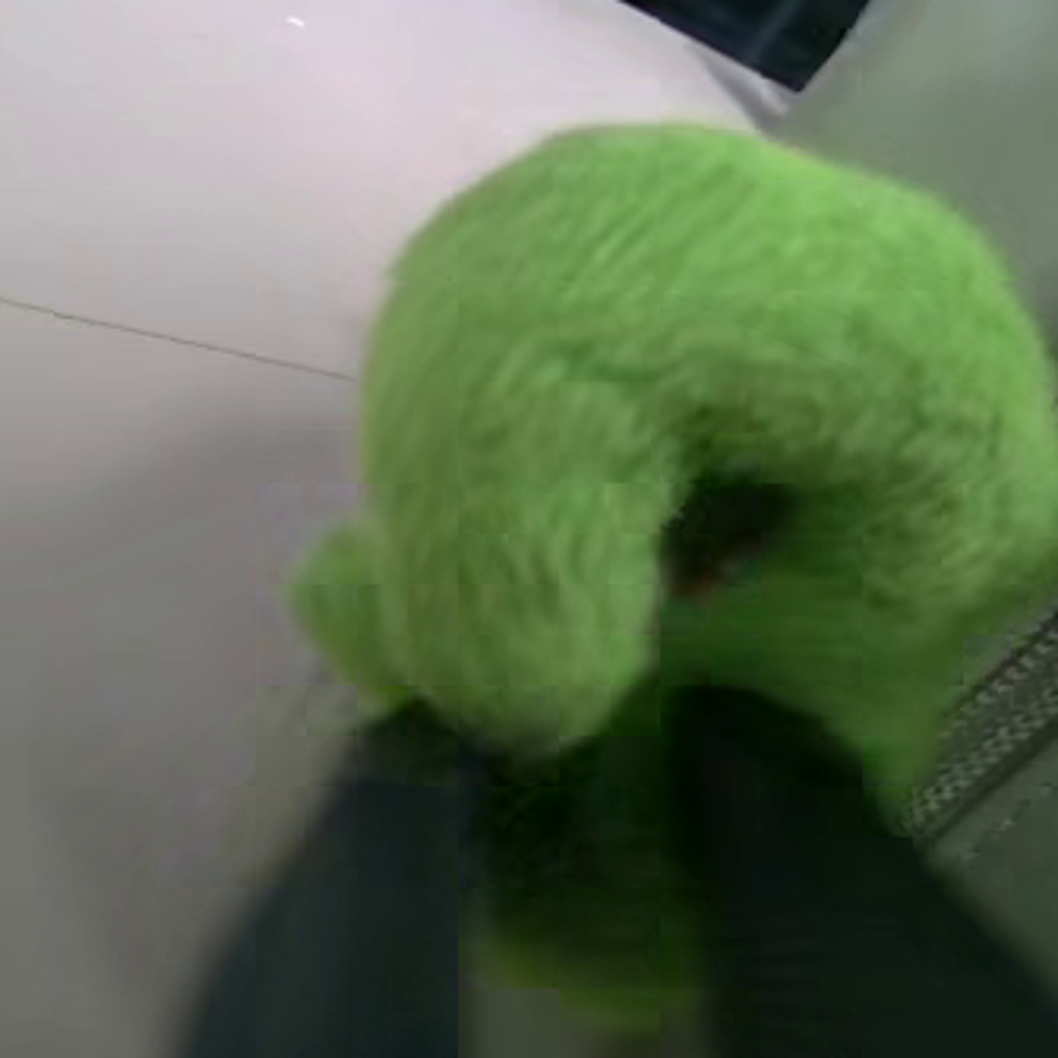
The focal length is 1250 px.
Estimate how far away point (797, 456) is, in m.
0.076
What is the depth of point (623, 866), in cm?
9.6
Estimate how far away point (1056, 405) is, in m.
0.084
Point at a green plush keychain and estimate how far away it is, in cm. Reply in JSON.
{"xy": [715, 421], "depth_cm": 7.5}
